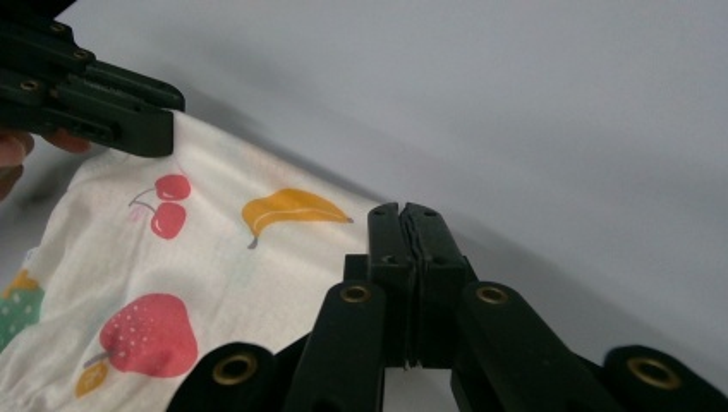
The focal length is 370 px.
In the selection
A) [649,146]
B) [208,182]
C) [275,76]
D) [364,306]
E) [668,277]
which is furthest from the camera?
[275,76]

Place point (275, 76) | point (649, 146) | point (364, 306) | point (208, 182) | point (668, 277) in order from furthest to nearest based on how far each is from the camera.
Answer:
1. point (275, 76)
2. point (208, 182)
3. point (649, 146)
4. point (668, 277)
5. point (364, 306)

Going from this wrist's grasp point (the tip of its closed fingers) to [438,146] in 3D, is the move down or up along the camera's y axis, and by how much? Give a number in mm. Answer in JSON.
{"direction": "up", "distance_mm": 31}

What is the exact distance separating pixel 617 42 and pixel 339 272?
14.8 cm

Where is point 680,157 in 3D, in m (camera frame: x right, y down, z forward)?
(0.105, -0.016, 0.123)

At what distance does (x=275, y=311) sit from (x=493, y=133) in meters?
0.11

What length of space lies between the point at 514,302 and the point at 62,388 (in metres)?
0.15

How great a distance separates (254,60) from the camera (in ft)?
0.76

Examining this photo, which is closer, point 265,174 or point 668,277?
point 668,277

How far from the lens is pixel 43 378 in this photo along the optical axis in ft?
0.42

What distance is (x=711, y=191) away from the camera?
115 millimetres

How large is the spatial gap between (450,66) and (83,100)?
15.8 cm

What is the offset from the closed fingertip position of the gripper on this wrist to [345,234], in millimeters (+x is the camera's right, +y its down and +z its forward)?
(-15, 3, 10)

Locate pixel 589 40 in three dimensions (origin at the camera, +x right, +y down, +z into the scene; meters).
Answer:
(0.097, -0.071, 0.158)

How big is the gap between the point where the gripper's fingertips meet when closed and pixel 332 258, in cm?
2.3

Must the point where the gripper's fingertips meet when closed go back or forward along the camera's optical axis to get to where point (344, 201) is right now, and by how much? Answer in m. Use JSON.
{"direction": "forward", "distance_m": 0.019}

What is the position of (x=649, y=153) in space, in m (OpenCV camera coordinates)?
(0.098, -0.018, 0.126)

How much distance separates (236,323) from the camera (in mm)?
116

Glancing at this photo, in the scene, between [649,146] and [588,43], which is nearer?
[649,146]

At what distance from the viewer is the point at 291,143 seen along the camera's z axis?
0.603 feet

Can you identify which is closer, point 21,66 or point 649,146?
point 649,146

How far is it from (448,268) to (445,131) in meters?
0.10

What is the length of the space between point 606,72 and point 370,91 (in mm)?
101

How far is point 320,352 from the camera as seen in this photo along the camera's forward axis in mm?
56

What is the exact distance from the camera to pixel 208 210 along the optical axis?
15.3 centimetres

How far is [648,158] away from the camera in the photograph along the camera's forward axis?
4.95 inches

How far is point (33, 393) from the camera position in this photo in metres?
0.13
